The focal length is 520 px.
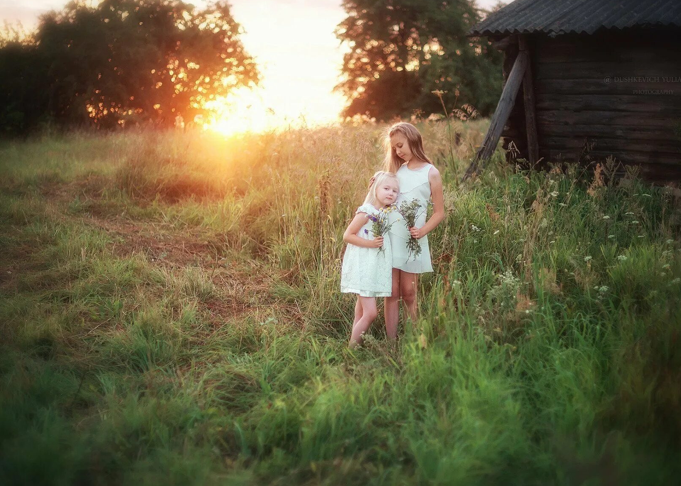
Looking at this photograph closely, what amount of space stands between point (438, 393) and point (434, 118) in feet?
21.9

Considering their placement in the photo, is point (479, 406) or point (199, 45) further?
point (199, 45)

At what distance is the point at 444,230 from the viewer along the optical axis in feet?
15.3

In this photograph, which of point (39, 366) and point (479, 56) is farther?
point (479, 56)

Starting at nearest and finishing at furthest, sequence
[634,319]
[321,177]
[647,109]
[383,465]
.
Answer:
[383,465] < [634,319] < [321,177] < [647,109]

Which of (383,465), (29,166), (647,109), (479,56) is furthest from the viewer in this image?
(479,56)

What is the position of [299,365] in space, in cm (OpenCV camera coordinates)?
(-26, 78, 327)

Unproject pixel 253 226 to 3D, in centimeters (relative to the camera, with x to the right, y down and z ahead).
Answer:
(-105, -20, 621)

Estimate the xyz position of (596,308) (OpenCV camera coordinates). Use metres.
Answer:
(1.77, 0.45, 3.56)

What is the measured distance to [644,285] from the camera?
3534 mm

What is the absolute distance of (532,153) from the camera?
8195 millimetres

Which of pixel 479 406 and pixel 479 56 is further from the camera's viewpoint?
pixel 479 56

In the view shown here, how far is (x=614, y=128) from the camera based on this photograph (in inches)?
300

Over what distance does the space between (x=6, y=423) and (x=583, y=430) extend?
2.69 m

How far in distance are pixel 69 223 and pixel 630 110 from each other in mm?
7838

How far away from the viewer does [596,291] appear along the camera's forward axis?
3.68m

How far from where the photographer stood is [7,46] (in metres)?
18.7

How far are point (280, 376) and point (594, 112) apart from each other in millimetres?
6828

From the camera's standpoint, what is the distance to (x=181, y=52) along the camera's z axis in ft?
76.2

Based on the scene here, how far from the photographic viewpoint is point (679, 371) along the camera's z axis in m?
2.46

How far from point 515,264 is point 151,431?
313cm

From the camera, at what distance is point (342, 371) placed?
3014 mm

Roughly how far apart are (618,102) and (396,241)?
5819mm
